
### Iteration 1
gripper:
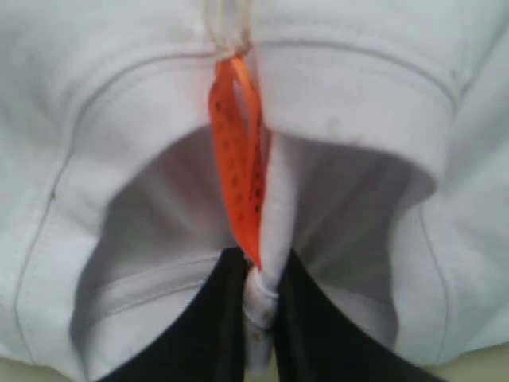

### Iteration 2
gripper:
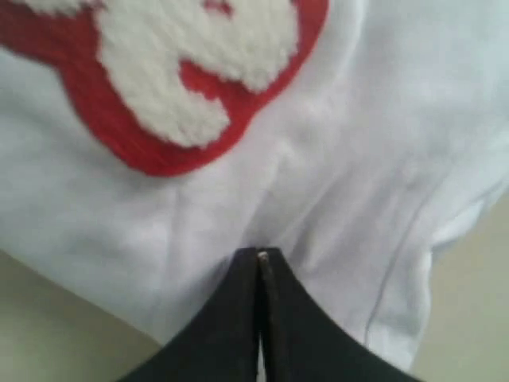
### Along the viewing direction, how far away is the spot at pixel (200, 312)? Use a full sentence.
Along the camera's viewing axis, the spot at pixel (200, 312) is 8.1 cm out.

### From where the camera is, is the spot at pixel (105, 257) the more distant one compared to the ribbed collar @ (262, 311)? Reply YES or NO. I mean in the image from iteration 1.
YES

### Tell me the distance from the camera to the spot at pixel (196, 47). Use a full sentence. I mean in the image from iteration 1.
The picture puts the spot at pixel (196, 47) at a depth of 10.2 cm.

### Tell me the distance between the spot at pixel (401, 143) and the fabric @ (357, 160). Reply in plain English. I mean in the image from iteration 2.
Straight-line distance, the spot at pixel (401, 143) to the fabric @ (357, 160): 1.6 cm.

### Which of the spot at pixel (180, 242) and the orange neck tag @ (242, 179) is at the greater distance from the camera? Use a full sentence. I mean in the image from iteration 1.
Of the spot at pixel (180, 242) and the orange neck tag @ (242, 179), the one with the larger depth is the spot at pixel (180, 242).

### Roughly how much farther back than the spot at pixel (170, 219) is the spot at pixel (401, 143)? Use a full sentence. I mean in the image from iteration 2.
The range offset of the spot at pixel (401, 143) beyond the spot at pixel (170, 219) is 2.1 cm.

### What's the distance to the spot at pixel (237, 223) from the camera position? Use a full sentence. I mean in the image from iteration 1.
Relative to the camera, the spot at pixel (237, 223) sits at a depth of 10.3 cm.

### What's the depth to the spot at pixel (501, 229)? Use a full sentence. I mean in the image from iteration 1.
The estimated depth of the spot at pixel (501, 229) from the camera is 12.0 cm.

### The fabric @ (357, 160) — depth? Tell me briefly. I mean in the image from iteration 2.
Measured from the camera, the fabric @ (357, 160) is 12.5 cm away.

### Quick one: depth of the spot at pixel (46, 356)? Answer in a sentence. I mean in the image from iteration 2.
The distance between the camera and the spot at pixel (46, 356) comes out to 11.2 cm.

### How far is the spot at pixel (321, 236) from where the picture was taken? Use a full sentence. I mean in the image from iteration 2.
Relative to the camera, the spot at pixel (321, 236) sits at a depth of 12.6 cm.

